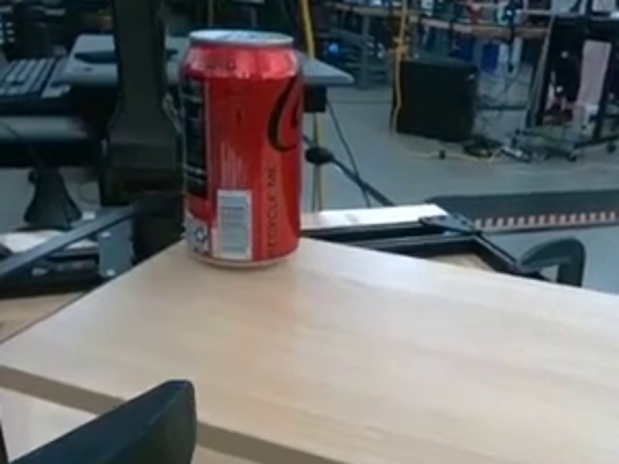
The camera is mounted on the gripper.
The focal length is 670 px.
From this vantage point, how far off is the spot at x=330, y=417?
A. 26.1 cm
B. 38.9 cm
A.

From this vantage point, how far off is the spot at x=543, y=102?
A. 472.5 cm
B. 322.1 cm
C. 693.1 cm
A.

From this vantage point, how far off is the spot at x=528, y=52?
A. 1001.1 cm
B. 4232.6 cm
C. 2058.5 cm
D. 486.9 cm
D.

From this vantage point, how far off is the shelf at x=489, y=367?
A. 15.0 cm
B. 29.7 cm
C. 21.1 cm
B.

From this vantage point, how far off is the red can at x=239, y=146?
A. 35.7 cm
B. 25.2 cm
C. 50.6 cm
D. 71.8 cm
A.

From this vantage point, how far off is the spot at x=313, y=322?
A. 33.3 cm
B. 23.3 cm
A.

